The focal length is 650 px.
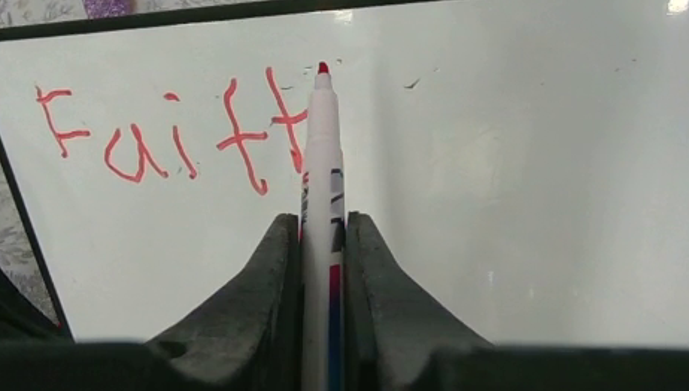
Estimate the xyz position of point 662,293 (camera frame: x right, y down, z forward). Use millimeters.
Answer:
(133, 40, 275)

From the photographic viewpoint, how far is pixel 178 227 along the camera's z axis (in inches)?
12.55

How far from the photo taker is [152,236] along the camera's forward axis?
32.5 cm

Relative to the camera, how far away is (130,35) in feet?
0.90

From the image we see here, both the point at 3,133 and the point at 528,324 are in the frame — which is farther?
the point at 3,133

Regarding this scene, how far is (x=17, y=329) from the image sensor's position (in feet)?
1.28

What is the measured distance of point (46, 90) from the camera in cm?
30.0

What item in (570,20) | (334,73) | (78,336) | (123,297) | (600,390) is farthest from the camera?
(78,336)

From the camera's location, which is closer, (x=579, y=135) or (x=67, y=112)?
(x=579, y=135)

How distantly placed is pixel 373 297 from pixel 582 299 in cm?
21.5

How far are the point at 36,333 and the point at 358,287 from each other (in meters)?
0.35

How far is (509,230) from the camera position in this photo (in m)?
0.28

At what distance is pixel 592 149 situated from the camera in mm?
252

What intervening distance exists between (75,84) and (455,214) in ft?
0.60

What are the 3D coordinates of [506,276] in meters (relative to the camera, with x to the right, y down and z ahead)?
(0.071, 0.035, 0.288)

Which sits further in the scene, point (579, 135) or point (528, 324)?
point (528, 324)

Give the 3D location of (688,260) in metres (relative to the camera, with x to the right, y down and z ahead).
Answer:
(0.138, 0.026, 0.265)

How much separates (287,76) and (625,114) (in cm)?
13.3

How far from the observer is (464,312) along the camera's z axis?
0.30 meters

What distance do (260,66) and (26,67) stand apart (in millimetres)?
119

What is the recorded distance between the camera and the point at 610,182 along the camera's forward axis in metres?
0.26

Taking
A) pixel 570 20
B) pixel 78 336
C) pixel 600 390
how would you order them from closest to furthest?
pixel 600 390
pixel 570 20
pixel 78 336

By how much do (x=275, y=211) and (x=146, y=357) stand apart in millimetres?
262
